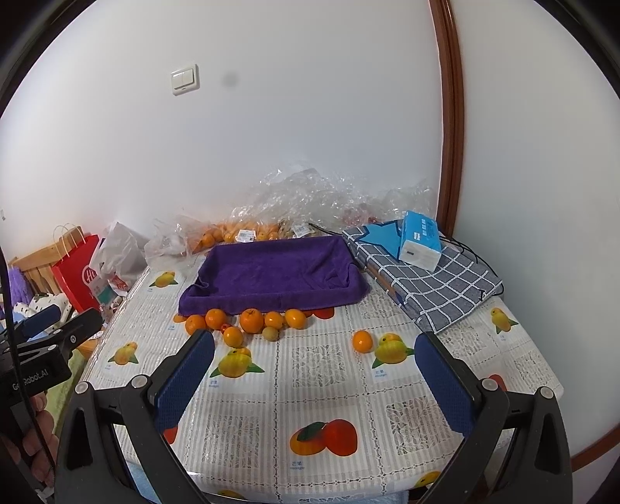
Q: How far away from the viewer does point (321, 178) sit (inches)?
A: ~26.7 in
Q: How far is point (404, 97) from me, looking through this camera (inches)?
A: ~21.8 in
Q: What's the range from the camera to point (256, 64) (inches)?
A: ~19.0 in
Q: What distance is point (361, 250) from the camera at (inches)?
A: ~20.0 in
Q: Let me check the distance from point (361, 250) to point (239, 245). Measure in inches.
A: ~11.9 in
